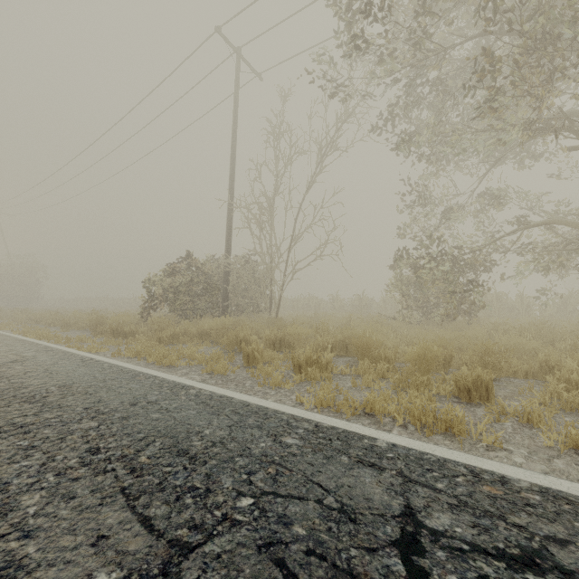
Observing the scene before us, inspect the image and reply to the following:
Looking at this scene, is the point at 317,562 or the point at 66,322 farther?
the point at 66,322

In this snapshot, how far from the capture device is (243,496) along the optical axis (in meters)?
1.25

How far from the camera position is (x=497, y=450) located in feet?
6.75

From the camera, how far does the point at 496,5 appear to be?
4.64m

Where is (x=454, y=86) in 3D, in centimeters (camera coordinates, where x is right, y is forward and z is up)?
(527, 924, 648)

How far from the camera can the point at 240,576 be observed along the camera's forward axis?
2.87 feet

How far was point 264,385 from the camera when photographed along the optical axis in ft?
12.0

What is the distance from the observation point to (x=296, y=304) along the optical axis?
67.7ft

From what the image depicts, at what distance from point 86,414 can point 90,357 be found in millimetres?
2992

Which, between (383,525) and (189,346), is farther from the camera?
(189,346)

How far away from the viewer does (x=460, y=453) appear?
1740 mm

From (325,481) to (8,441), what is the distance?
185cm

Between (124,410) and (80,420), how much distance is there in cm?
29

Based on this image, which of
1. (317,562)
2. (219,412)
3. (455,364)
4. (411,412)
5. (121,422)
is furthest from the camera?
(455,364)

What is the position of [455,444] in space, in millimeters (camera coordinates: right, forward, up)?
(1210, 2109, -1130)

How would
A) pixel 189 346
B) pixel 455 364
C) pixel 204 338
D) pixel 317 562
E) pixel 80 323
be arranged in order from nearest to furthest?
pixel 317 562
pixel 455 364
pixel 189 346
pixel 204 338
pixel 80 323

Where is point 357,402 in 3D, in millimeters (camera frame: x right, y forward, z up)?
(676, 2863, -1114)

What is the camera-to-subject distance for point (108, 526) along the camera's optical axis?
106cm

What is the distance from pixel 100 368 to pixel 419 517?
400 cm

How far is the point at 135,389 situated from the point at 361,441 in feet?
7.30

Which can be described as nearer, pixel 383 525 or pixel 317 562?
pixel 317 562

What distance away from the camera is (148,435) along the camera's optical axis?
5.98ft
